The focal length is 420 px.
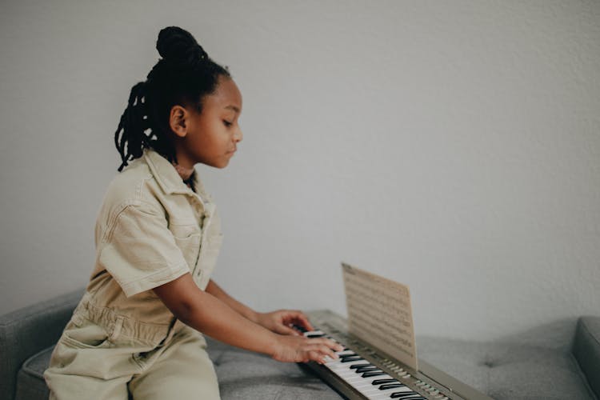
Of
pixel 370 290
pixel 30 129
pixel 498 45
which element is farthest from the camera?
pixel 30 129

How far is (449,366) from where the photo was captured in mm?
1244

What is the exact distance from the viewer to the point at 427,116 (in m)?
1.48

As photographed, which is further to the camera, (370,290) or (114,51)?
(114,51)

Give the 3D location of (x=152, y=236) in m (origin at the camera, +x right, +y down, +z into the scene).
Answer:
(-0.34, 0.08, 0.97)

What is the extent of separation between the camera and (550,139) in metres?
1.35

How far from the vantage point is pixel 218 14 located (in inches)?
62.5

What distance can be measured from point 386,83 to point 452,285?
0.77m

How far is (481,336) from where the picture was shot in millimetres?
1503

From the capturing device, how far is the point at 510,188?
1407mm

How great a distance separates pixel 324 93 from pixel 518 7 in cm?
69

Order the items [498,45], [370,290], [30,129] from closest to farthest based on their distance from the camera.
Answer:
[370,290], [498,45], [30,129]

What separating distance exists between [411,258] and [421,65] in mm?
693

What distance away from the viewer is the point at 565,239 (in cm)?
137

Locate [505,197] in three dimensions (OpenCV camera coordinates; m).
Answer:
(0.69, -0.01, 1.42)

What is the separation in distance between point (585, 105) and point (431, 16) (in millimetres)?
570

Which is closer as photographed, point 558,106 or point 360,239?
point 558,106

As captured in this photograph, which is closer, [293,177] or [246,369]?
[246,369]

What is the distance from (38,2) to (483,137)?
1.72 meters

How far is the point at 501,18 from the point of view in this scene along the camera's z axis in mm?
1373

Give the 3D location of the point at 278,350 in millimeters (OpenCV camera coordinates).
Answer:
(-55, 375, 1045)

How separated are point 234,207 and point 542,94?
114cm

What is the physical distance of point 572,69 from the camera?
1.32 metres
